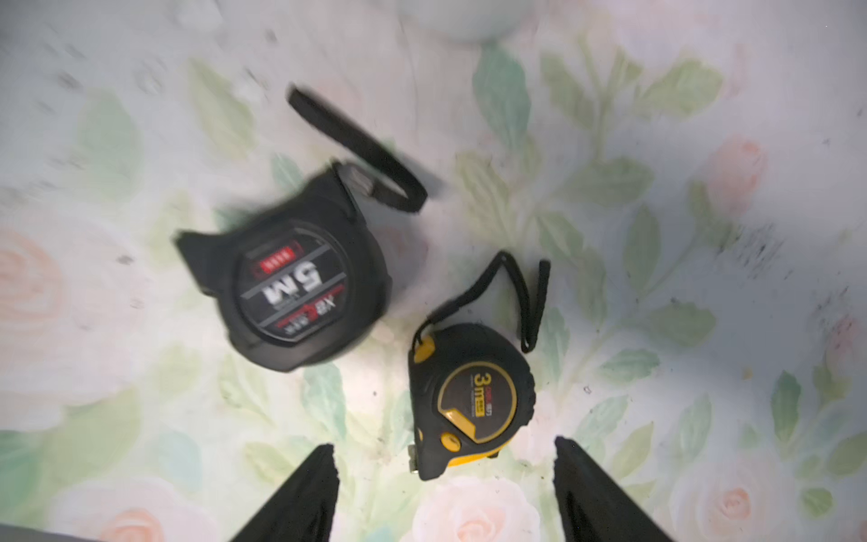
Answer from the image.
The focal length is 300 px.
the black tape measure at [471, 379] offset from the jaw tips along pointing direction - 4.5 centimetres
lateral gap from the jaws to the black tape measure at [471, 379] - Right: 1.5 centimetres
